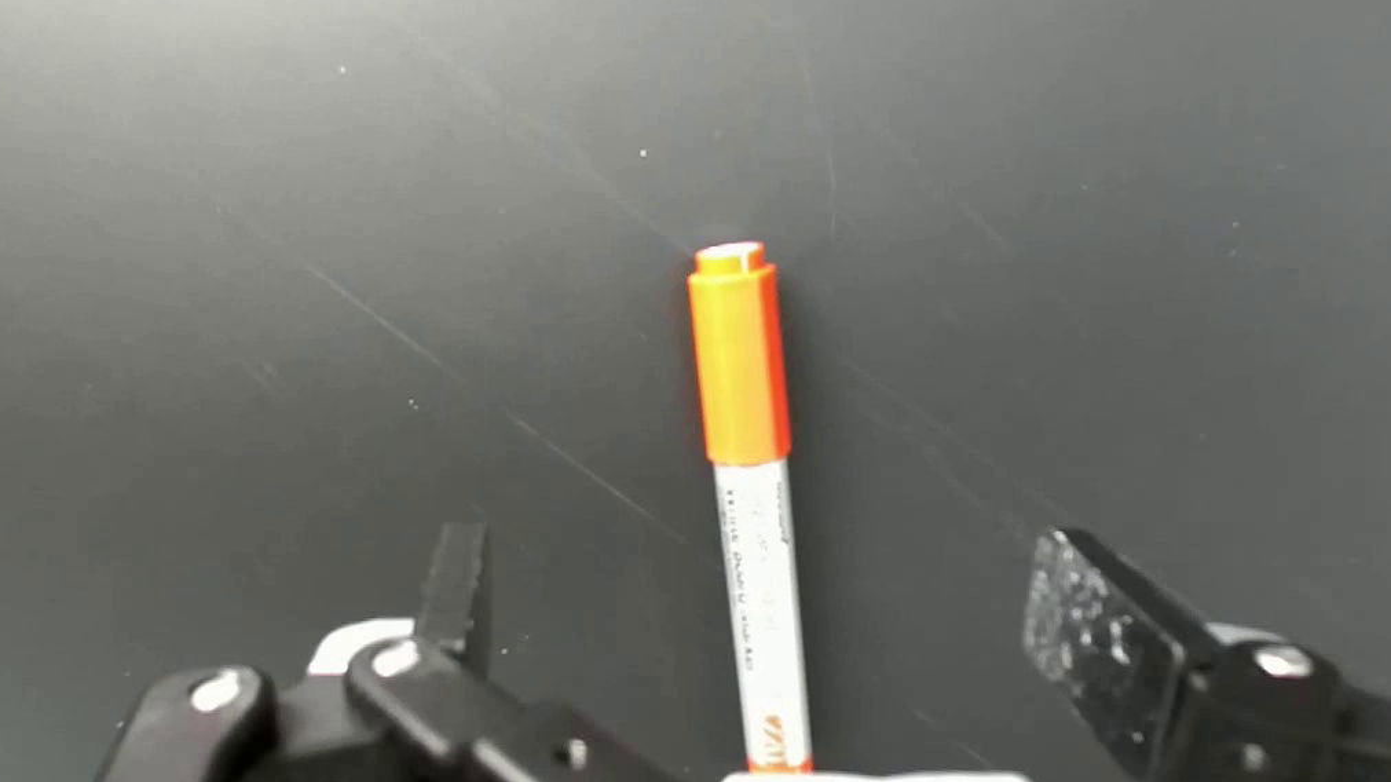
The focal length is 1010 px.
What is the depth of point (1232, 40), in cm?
21.7
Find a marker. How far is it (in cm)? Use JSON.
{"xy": [734, 302], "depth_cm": 22.2}
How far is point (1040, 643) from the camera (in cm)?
15.8
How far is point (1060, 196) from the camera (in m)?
0.228
